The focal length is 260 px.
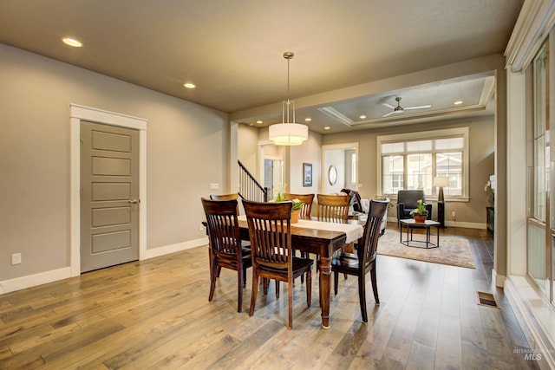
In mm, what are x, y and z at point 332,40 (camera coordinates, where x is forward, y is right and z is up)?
(2758, 581, 1528)

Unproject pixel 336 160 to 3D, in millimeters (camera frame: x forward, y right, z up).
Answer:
(10023, 2278, 931)

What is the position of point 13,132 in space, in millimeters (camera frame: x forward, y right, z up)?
(2932, -2962, 593)

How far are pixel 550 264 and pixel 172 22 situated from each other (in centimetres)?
383

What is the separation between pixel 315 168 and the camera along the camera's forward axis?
27.8ft

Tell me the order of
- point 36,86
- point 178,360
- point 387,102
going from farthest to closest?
point 387,102, point 36,86, point 178,360

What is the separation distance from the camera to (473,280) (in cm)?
318

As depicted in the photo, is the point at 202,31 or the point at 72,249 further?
the point at 72,249

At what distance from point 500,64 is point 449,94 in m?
2.42

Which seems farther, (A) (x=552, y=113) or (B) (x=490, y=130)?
(B) (x=490, y=130)

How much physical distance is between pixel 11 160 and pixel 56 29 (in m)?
1.52

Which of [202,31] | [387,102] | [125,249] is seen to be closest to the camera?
[202,31]

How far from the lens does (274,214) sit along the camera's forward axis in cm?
207

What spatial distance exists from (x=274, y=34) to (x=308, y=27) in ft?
1.15

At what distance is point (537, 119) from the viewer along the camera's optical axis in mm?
2570

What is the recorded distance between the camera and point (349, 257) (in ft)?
8.50

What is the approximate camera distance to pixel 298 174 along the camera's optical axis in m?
7.70

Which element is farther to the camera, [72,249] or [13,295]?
[72,249]

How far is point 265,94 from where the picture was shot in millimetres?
4449

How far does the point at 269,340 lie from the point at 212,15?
278cm

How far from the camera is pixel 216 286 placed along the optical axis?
3.06m

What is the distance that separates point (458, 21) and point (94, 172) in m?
4.53

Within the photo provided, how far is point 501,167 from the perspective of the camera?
9.66 ft
